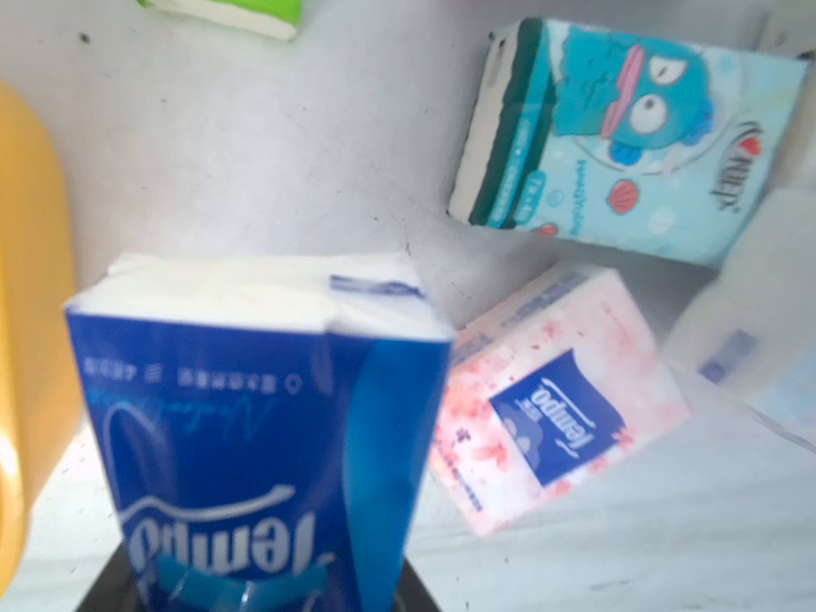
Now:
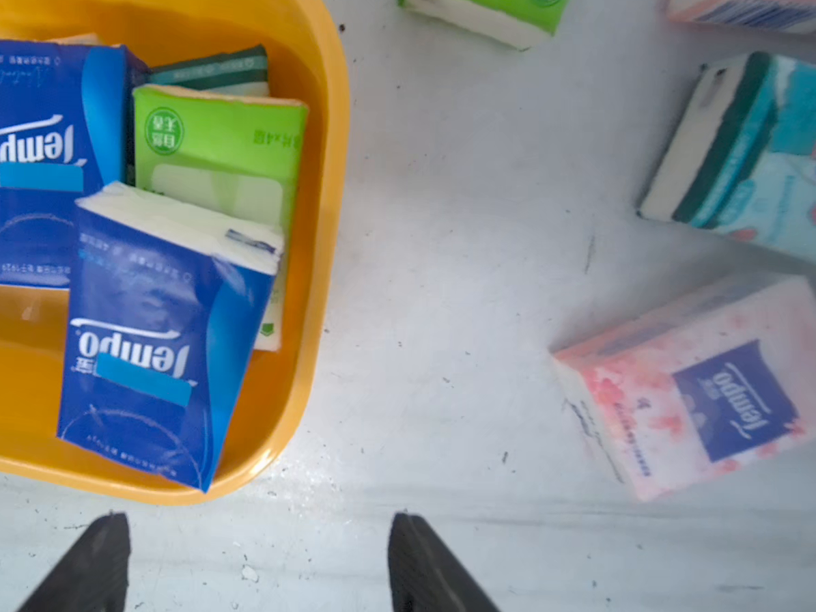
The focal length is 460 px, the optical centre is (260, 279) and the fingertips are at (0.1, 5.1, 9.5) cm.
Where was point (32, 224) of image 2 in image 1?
out of view
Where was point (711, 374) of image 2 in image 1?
[528, 393]
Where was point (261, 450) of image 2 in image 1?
out of view
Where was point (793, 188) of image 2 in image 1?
[587, 173]
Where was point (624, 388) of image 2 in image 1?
[440, 422]
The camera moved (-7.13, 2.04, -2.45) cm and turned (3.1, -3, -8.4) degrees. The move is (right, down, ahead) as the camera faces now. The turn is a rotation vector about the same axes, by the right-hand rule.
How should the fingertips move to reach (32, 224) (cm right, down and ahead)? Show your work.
In image 1: out of view, so can't triangulate
Depth ≈ 15.3 cm
Right of the camera = (x - centre x) × depth / focal length = (32 - 260) × 15.3 / 460 = -7.6 cm
Down from the camera = (y - centre y) × depth / focal length = (224 - 279) × 15.3 / 460 = -1.8 cm
From the fingertips = (right, down, depth) - fingertips = (-7.6, -1.8, 15.3) - (0.1, 5.1, 9.5) = (-7.7, -6.9, 5.8) cm
Would the fingertips close on that exact spot? no
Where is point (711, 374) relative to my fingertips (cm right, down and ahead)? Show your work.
In image 1: (528, 393)
Lens distortion: small
With the camera's turn undone = (528, 393) rotated by (-3.1, 3, 8.4) degrees = (544, 466)
Disparity in x = 544 - 711 = -167 px
Pixels from centre = 544 - 260 = 284 px
Depth = (focal length × move right - pixels from centre × move ahead) / disparity = (460 × (-7.13) - 284 × (-2.45)) / (-167) = (-3279.8 - (-695.8)) / (-167) = -2584 / (-167) = 15.5 cm
Right of the camera ≈ 15.2 cm
Down from the camera ≈ 3.0 cm
From the fingertips = (right, down, depth) - fingertips = (15.2, 3.0, 15.5) - (0.1, 5.1, 9.5) = (15.1, -2.1, 6.0) cm
Would the fingertips close on that exact spot? no
